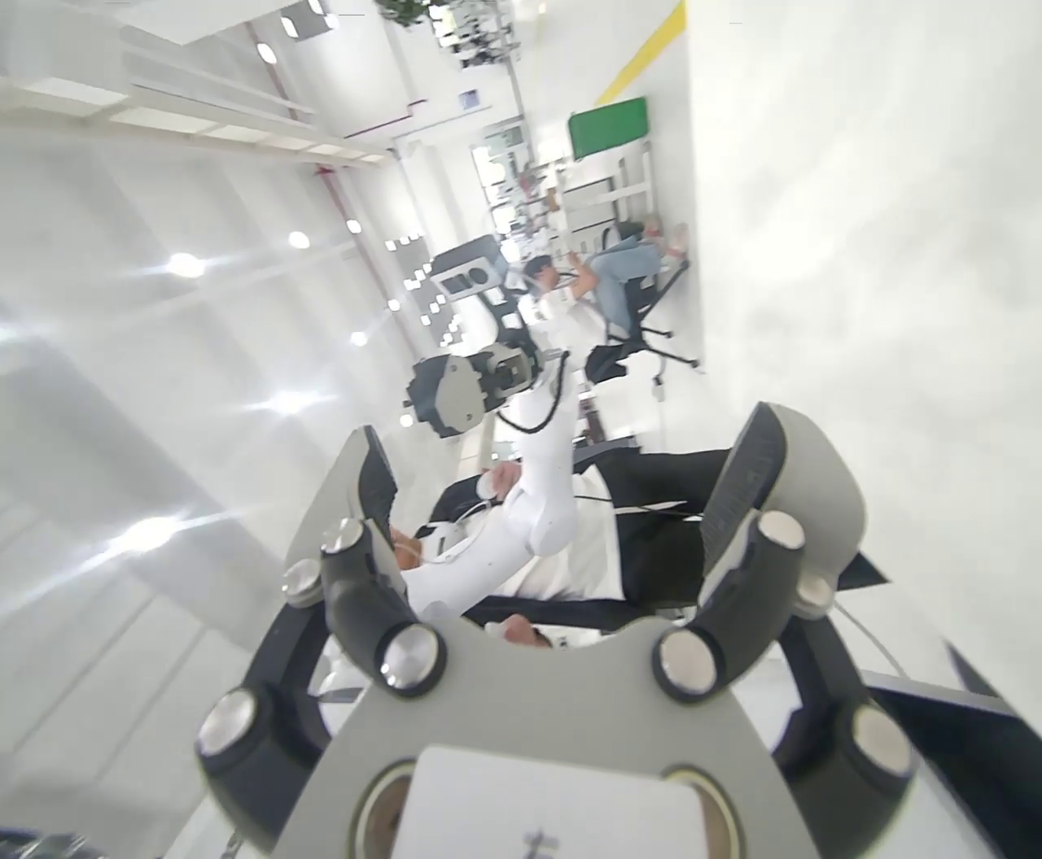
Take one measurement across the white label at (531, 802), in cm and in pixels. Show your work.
Real size ≈ 3.6 cm
Edge pixels: (406, 802), (699, 802)
Size in the image = 699 − 406 = 293 px
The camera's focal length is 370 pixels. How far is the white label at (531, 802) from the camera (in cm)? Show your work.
Distance = focal length × real size ÷ size in the image = 370 × 3.6 ÷ 293 = 4.5 cm
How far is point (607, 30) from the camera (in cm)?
244.1
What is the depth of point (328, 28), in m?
4.961
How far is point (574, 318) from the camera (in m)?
2.342
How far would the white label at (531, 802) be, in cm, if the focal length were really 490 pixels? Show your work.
Distance = focal length × real size ÷ size in the image = 490 × 3.6 ÷ 293 = 6.0 cm
